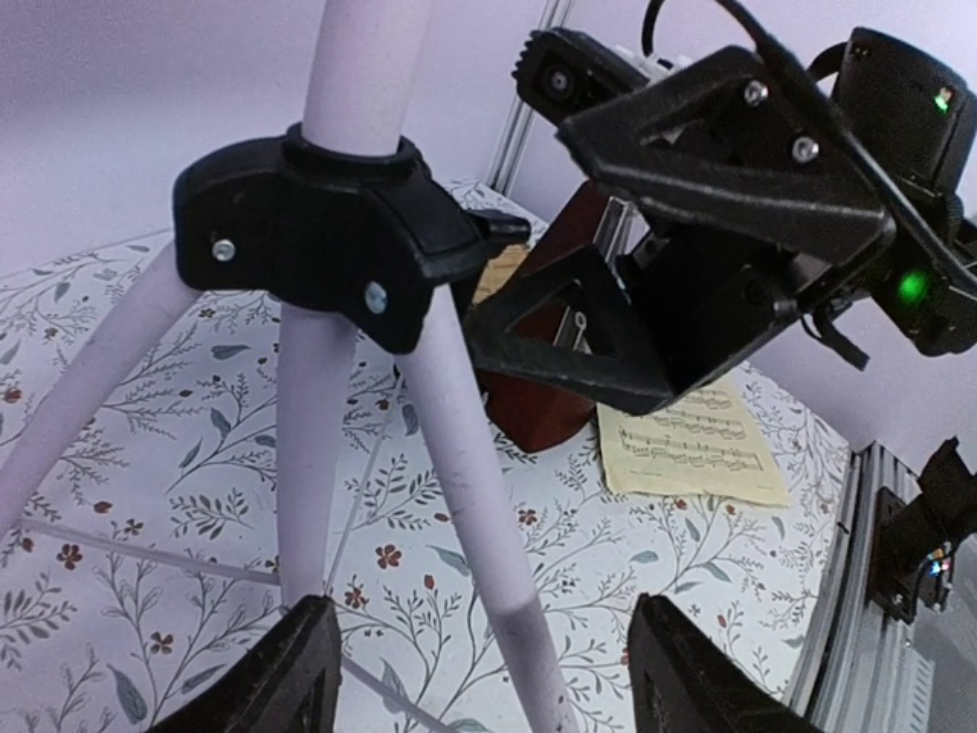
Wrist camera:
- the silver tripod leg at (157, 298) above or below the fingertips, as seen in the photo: Above.
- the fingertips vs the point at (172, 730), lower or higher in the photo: Higher.
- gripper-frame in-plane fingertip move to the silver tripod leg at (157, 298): 6.8 centimeters left; 5.9 centimeters up.
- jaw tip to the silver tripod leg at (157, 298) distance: 9.3 centimeters.
